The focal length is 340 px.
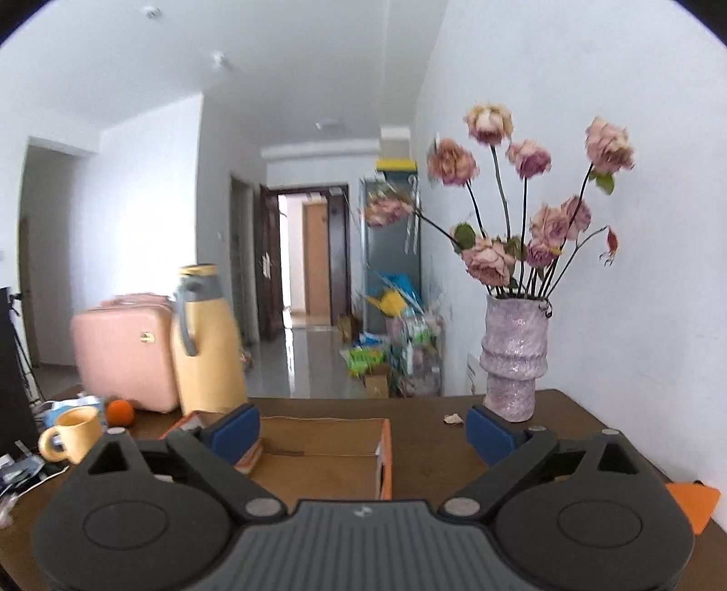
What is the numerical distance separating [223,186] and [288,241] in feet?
6.31

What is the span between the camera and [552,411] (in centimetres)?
61.9

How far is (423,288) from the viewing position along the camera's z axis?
2925 millimetres

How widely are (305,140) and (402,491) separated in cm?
456.1

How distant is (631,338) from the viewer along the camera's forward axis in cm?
47.2

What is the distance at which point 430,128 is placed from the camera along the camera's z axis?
7.086ft

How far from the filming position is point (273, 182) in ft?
14.63

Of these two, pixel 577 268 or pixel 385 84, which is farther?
pixel 385 84

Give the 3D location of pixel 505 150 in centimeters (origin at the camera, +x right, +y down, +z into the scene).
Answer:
(49.2, -62.7, 99.8)

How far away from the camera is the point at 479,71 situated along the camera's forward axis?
105.3 cm

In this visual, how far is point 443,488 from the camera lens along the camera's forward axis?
0.42 meters

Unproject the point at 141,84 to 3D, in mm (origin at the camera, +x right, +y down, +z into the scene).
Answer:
(-1881, -2051, 1802)

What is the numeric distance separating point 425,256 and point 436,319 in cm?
81.2

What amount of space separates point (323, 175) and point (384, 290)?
2440mm

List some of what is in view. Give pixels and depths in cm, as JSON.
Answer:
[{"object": "mauve vase", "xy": [514, 359], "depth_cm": 56.2}]

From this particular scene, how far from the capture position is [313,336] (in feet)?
15.02

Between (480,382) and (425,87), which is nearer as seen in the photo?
(480,382)

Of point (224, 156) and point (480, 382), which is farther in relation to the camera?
point (224, 156)
